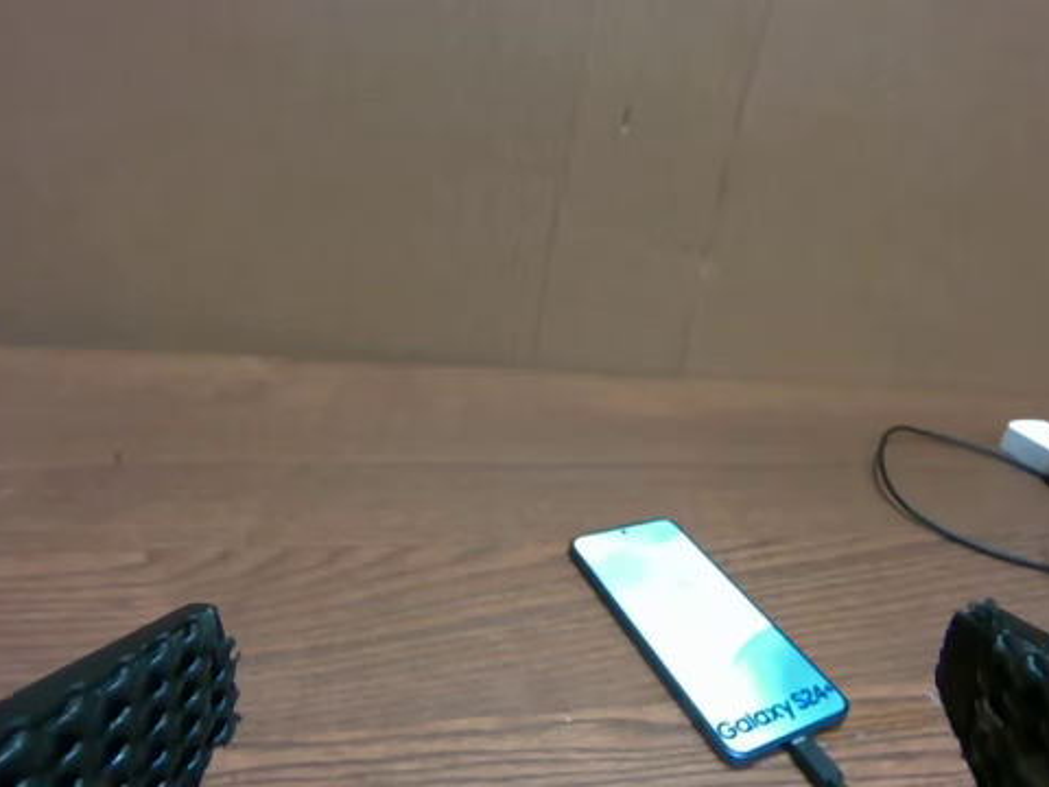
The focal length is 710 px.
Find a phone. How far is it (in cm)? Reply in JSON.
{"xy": [759, 698], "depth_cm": 33.2}
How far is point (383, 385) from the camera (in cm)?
58.1
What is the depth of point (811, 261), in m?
0.679
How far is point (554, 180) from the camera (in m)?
0.591
